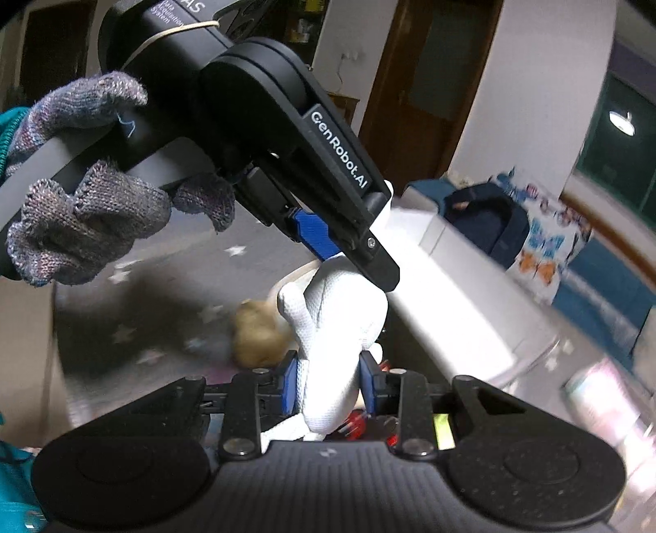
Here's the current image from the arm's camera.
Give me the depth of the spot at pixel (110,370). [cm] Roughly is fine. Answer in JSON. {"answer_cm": 23}
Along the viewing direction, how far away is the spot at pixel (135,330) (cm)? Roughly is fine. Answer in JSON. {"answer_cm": 27}
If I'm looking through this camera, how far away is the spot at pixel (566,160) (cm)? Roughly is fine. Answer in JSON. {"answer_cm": 135}
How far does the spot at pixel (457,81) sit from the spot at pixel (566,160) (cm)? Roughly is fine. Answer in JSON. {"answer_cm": 103}
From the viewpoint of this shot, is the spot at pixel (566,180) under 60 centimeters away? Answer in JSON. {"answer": false}
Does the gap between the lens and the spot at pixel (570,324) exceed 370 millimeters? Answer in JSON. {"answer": true}
